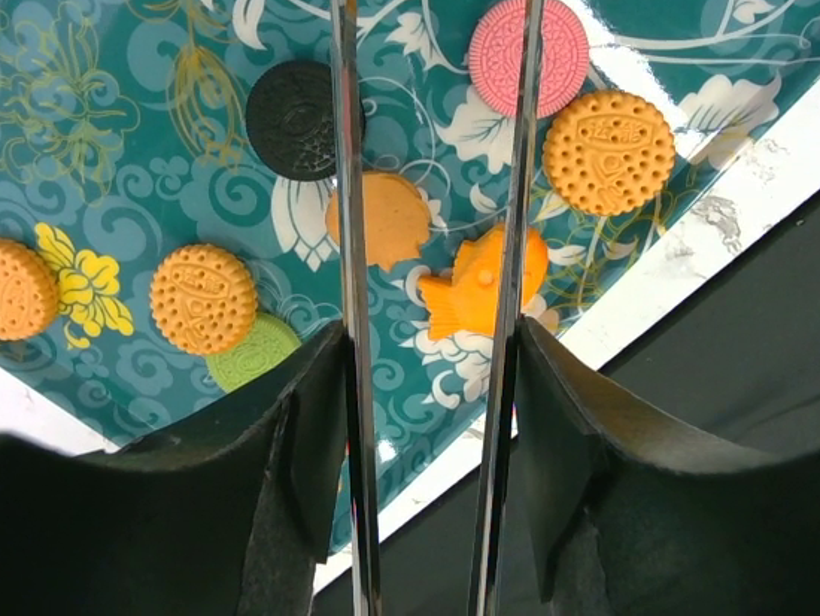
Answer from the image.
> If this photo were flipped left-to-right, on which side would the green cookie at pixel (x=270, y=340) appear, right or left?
right
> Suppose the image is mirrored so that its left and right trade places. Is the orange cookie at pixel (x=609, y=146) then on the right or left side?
left
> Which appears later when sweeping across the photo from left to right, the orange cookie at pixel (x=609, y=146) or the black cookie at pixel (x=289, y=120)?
the orange cookie
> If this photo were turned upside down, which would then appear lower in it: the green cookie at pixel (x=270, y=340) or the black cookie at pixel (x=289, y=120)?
the black cookie
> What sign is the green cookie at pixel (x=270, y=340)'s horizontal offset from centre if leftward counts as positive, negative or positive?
positive
